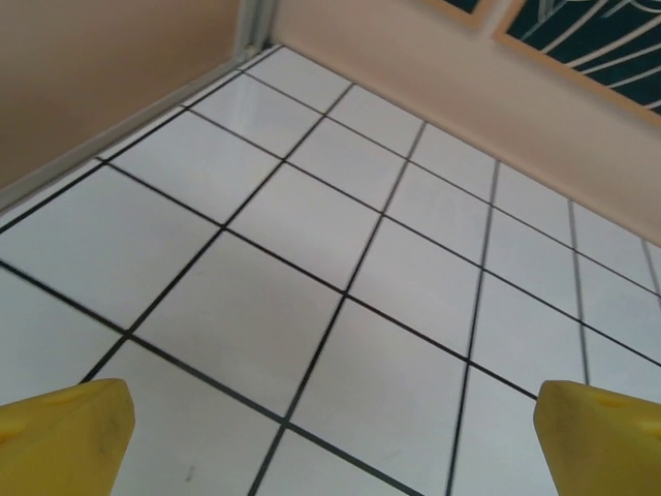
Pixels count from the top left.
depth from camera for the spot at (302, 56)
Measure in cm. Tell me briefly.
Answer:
The z-distance from the camera to the spot at (302, 56) is 50.1 cm.
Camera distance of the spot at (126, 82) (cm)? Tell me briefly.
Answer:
The spot at (126, 82) has a depth from the camera of 35.3 cm.
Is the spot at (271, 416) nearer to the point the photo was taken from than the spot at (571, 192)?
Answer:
yes
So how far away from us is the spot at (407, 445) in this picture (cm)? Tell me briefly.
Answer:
The distance from the camera to the spot at (407, 445) is 23.6 cm.
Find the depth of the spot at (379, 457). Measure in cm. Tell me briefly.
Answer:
From the viewpoint of this photo, the spot at (379, 457) is 22.7 cm away.
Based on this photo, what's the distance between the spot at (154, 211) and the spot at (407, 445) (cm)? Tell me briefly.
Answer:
Between the spot at (154, 211) and the spot at (407, 445), the distance is 22.4 cm.
